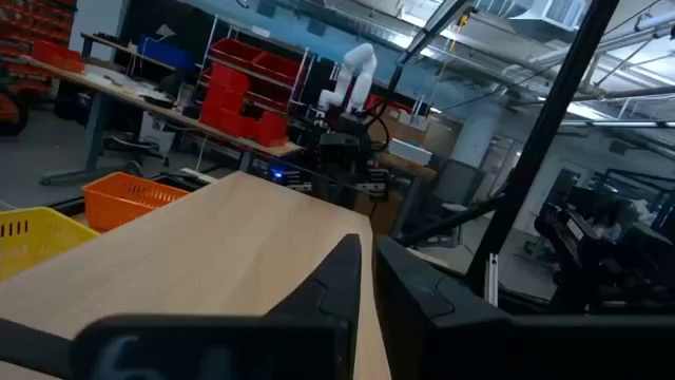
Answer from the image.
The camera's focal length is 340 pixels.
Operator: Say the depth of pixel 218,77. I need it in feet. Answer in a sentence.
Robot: The camera depth at pixel 218,77 is 7.3ft.
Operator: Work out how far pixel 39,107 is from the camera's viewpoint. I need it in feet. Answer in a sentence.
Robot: From where the picture was taken, pixel 39,107 is about 12.8ft away.
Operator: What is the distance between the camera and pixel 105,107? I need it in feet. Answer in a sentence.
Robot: The distance between the camera and pixel 105,107 comes out to 8.7ft.
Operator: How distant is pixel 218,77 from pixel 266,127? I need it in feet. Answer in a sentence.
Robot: The 3D distance between pixel 266,127 and pixel 218,77 comes to 1.4ft.
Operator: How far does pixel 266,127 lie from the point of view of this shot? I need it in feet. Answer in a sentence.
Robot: In camera coordinates, pixel 266,127 has a depth of 7.7ft.
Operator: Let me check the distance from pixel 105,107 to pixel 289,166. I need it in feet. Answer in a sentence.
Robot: Pixel 105,107 and pixel 289,166 sit about 9.0ft from each other.
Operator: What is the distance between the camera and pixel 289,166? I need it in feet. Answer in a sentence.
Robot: The depth of pixel 289,166 is 2.0ft.
